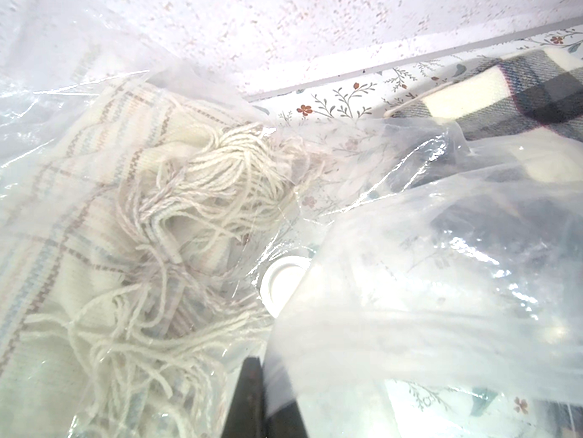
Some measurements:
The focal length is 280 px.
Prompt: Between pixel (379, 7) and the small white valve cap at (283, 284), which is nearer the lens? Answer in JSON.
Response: {"value": "small white valve cap at (283, 284)"}

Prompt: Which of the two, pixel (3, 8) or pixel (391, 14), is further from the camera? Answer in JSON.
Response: {"value": "pixel (391, 14)"}

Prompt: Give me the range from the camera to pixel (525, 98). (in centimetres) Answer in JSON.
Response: {"value_cm": 30.8}

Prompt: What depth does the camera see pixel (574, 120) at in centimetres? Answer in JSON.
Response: {"value_cm": 30.0}

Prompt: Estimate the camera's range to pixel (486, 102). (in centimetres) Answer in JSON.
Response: {"value_cm": 31.1}

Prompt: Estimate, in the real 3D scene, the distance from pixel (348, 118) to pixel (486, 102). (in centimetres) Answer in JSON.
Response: {"value_cm": 14.3}

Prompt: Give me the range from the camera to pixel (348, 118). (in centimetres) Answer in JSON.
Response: {"value_cm": 35.1}

